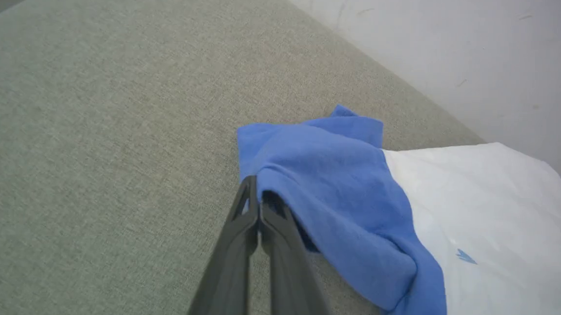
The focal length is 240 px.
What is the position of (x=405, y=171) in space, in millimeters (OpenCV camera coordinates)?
(120, 14, 240)

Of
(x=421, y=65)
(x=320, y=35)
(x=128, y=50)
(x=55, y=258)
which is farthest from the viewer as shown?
(x=421, y=65)

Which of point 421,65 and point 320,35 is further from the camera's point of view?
point 421,65

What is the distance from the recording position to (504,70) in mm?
413

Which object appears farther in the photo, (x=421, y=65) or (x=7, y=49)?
(x=421, y=65)

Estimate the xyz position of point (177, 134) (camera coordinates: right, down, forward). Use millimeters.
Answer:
(-85, -19, 193)

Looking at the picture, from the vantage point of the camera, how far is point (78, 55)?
0.20m

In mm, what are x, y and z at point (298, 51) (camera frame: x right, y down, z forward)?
(22, -132, 299)

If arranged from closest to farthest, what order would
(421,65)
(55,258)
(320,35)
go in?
(55,258)
(320,35)
(421,65)

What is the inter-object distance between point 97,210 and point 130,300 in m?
0.06

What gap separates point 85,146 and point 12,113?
65 mm

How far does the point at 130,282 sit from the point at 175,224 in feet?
0.14

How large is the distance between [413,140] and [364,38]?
0.923 feet

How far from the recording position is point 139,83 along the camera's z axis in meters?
0.20

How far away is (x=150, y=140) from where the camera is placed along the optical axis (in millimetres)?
184

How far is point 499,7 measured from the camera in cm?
35.0

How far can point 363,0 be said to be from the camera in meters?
0.43

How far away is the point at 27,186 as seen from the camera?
0.15m

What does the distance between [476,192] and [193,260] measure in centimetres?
27.5

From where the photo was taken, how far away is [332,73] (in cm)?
30.4

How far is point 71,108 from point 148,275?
0.14 meters

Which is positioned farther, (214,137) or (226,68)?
(226,68)

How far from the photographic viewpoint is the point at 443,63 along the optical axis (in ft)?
1.48
